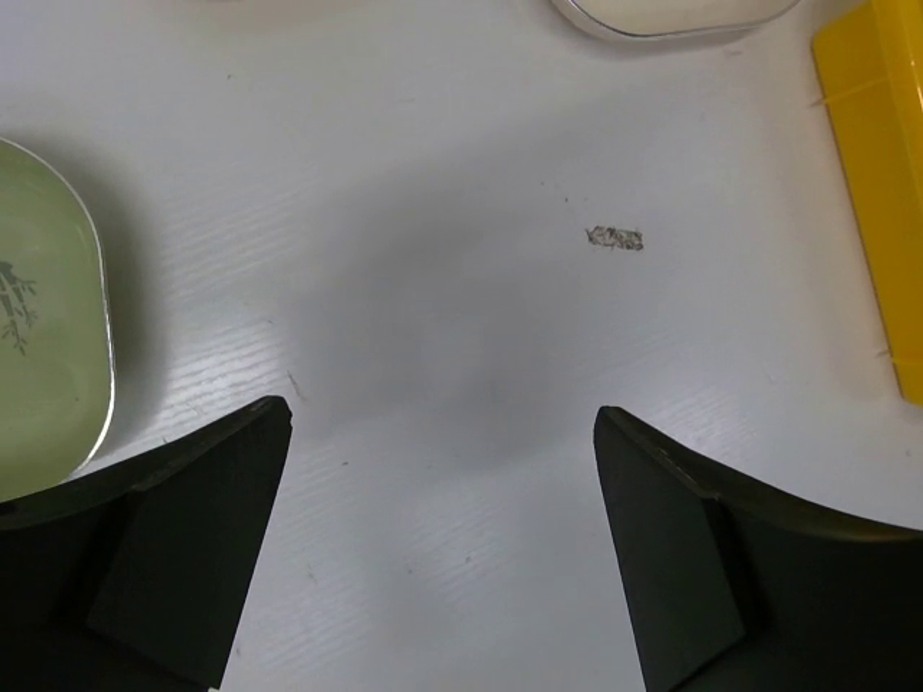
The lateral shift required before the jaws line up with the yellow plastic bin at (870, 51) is 19.5 centimeters right.
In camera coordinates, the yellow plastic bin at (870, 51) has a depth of 26.1 centimeters.
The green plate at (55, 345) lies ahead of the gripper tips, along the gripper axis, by 7.2 centimeters.
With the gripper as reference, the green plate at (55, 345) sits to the left.
